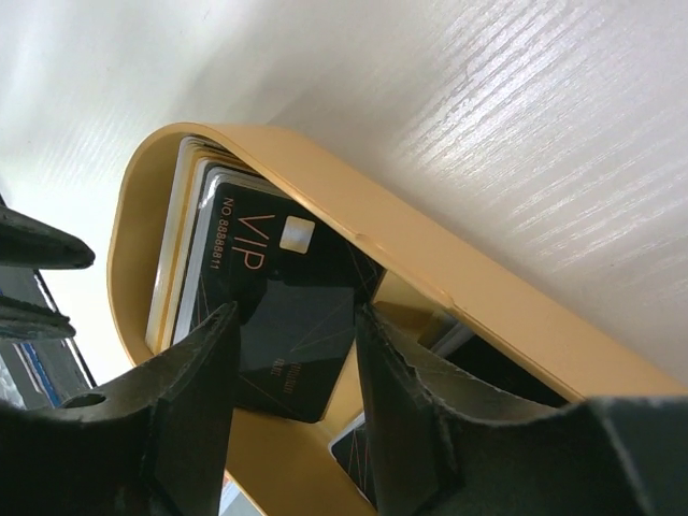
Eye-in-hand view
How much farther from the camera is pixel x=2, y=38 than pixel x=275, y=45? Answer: About 9.4 cm.
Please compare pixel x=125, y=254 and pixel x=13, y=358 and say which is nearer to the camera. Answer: Pixel x=125, y=254 is closest.
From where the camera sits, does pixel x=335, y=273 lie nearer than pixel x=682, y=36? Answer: No.
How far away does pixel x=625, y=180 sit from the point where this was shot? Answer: It's roughly 11.2 cm from the lens.
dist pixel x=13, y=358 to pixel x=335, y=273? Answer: About 33.1 cm apart.
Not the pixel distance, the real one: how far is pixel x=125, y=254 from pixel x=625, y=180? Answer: Roughly 14.8 cm in a straight line.
